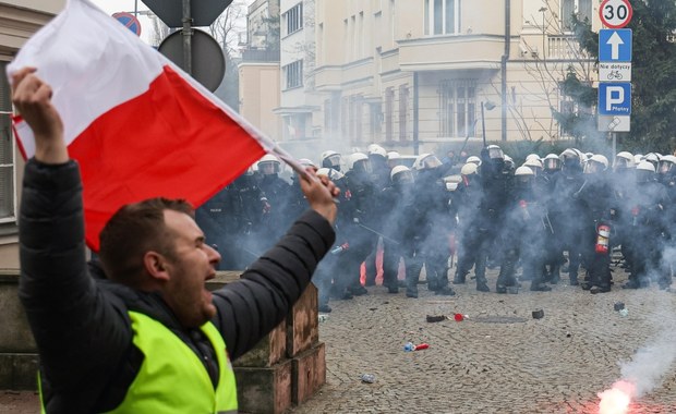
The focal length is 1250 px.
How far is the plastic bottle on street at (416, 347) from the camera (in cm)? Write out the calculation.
Edge pixels: (403, 347), (429, 345)
Physical size: about 24.1 cm
Size in pixels = sqrt((429 - 403)^2 + (347 - 345)^2) = 26 px
Depth = focal length * physical size / size in pixels = 1250 * 24.1 / 26 = 1158.7 cm
